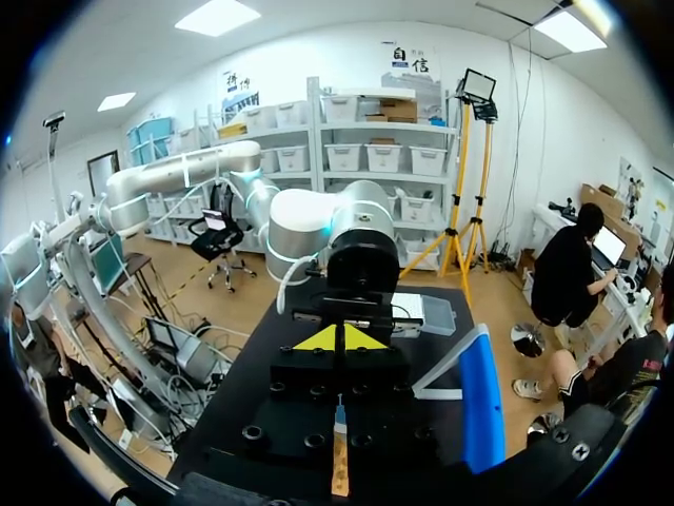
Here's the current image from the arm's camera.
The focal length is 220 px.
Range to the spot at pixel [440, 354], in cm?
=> 52.1 cm.
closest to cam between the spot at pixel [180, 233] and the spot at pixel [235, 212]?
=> The spot at pixel [235, 212].
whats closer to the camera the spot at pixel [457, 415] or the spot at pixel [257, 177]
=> The spot at pixel [457, 415].
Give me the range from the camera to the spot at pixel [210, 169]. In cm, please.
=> 52.8 cm.
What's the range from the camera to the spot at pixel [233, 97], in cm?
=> 207.4 cm.
